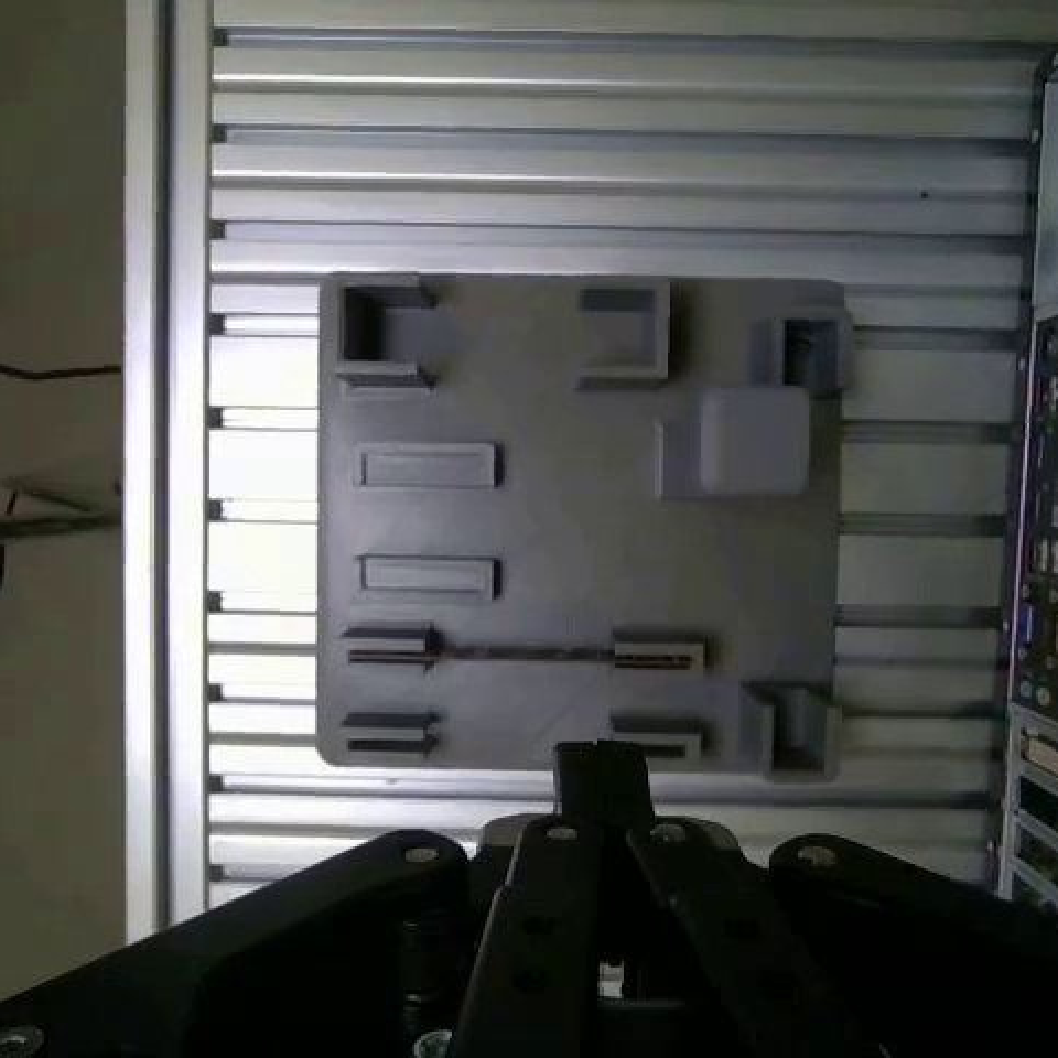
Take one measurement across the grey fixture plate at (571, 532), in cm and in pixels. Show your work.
Actual size ≈ 21.6 cm
Edge pixels: (320, 515), (837, 530)
Size in pixels = sqrt((837 - 320)^2 + (530 - 515)^2) = 517 px
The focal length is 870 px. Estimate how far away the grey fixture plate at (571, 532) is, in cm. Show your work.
Depth = focal length * actual size / size in pixels = 870 * 21.6 / 517 = 36.3 cm
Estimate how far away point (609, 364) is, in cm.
35.8
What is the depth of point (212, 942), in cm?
9.0
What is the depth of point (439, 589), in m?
0.357
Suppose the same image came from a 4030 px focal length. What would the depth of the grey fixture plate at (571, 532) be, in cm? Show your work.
Depth = focal length * actual size / size in pixels = 4030 * 21.6 / 517 = 168.4 cm
